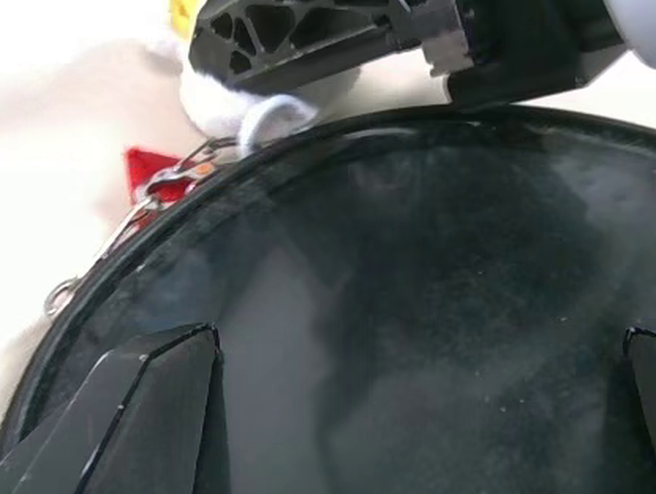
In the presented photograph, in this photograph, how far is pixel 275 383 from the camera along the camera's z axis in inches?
4.07

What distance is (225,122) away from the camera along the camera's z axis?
150mm

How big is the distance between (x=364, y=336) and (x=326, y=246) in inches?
0.85

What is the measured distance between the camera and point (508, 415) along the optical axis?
9.7cm

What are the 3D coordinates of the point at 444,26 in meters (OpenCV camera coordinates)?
(0.020, -0.037, 0.107)

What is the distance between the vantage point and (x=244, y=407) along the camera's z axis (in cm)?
10.1

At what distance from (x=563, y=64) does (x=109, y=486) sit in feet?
0.295

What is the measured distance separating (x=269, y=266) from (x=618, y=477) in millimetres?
70

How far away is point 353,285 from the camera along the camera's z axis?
116 millimetres

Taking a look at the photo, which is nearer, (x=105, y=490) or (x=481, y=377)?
(x=105, y=490)

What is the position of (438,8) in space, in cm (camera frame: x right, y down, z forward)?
(1.8, -3.9, 10.5)

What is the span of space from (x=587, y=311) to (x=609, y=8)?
0.050 metres

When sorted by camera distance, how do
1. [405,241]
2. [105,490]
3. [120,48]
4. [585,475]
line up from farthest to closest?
[120,48], [405,241], [585,475], [105,490]

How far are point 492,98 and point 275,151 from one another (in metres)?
0.045

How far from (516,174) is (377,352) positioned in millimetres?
52

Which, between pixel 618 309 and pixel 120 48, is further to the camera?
pixel 120 48

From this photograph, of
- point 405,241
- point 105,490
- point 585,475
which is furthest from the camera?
point 405,241

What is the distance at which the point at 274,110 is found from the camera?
5.78 inches

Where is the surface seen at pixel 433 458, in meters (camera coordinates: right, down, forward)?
(0.016, 0.032, 0.093)

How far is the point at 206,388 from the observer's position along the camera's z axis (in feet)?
0.329

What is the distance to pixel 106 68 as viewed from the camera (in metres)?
0.182

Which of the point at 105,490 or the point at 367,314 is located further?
the point at 367,314

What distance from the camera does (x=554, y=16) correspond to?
0.097m
